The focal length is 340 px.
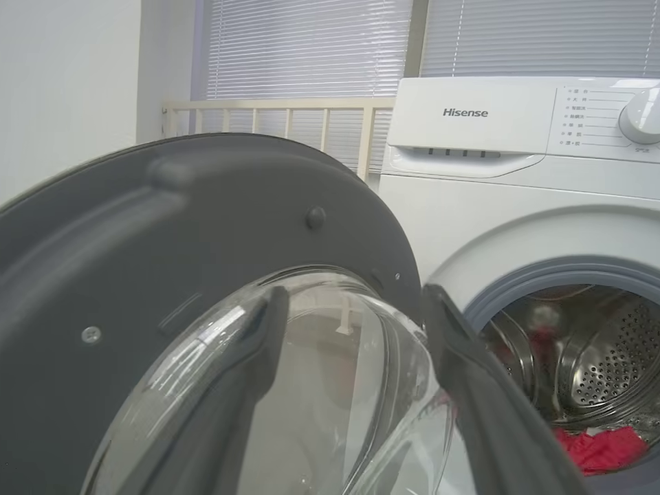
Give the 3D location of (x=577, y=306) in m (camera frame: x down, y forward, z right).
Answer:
(0.126, 0.656, 0.525)

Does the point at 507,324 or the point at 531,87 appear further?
the point at 507,324

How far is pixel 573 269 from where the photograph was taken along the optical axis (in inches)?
14.70

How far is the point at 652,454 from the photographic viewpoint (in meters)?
0.37

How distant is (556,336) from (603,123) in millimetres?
511

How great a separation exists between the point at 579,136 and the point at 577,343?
20.11 inches

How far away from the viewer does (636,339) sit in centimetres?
60.3

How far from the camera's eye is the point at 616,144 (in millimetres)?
338

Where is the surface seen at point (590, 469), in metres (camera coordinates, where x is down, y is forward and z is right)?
(0.305, 0.403, 0.357)

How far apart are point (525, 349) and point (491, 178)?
511mm

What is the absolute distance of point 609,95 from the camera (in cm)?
34.4

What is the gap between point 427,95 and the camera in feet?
1.43

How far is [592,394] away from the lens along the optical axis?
0.64 meters

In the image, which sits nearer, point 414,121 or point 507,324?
point 414,121

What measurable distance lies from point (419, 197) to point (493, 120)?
0.414ft

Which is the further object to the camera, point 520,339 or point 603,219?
point 520,339

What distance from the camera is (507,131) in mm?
387
